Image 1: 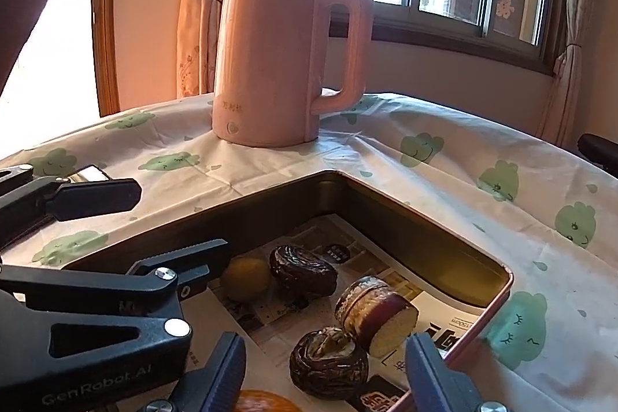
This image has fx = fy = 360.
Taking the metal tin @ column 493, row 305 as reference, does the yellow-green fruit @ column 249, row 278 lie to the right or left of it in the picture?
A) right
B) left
B
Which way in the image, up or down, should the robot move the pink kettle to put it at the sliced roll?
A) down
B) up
A
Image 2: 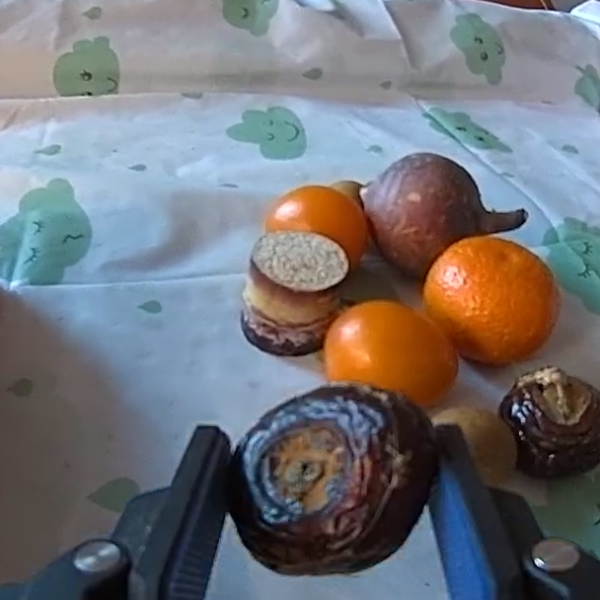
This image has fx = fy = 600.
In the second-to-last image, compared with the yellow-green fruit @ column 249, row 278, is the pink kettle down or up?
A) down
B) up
B
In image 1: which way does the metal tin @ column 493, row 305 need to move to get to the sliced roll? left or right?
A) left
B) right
A
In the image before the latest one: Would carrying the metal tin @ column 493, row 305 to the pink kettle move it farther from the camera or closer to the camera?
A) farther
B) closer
A
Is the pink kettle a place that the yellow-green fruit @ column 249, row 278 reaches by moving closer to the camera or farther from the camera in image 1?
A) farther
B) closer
A
